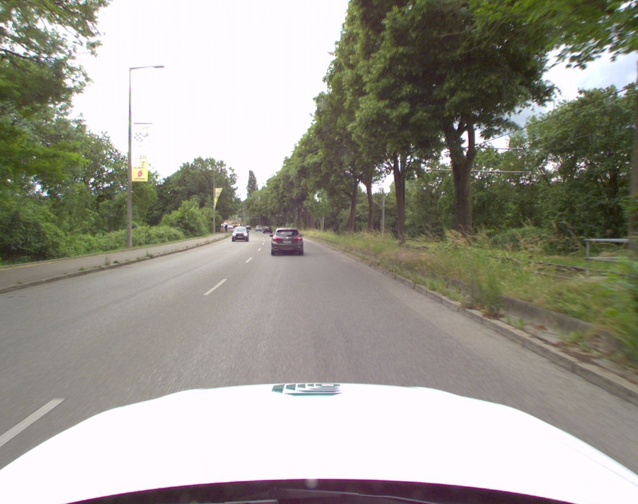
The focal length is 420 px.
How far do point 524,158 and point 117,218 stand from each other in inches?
1734

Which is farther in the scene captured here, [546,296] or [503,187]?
[503,187]

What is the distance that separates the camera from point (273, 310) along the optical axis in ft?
25.6

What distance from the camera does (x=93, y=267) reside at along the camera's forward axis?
14.8m

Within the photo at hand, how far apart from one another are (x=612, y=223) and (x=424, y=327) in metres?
25.9

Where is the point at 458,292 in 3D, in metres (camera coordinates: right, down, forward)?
(2.62, 0.74, 8.16)

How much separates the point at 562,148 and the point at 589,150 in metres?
1.50

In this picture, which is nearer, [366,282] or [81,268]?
[366,282]

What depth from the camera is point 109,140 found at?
56398 millimetres

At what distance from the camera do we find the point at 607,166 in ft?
84.4

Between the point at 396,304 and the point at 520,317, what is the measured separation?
248cm

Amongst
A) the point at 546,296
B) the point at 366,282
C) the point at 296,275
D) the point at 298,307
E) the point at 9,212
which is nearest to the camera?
the point at 546,296

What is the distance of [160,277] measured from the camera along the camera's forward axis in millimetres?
13018

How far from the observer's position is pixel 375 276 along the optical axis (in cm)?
1297

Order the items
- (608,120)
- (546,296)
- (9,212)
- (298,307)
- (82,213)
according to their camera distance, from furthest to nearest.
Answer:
1. (82,213)
2. (608,120)
3. (9,212)
4. (298,307)
5. (546,296)

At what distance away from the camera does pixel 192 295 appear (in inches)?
378

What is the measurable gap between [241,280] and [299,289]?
2617 millimetres

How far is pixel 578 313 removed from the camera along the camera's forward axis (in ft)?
17.9

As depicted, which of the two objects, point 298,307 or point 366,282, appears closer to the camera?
point 298,307

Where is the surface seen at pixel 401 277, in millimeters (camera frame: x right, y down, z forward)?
(2274, 702, 11947)

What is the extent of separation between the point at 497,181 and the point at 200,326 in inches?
1569

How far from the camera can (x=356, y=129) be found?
11.1m

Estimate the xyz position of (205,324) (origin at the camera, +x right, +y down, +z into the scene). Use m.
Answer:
(-1.83, 1.13, 6.71)
